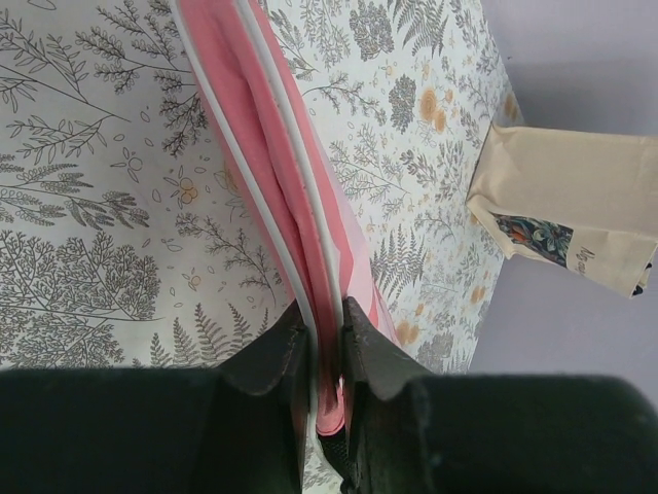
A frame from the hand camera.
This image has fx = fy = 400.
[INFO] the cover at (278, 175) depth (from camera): 107 mm
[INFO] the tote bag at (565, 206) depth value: 577 mm
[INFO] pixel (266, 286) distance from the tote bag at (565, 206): 466 mm
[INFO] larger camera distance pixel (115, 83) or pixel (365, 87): Pixel (365, 87)
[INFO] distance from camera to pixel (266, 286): 355 mm
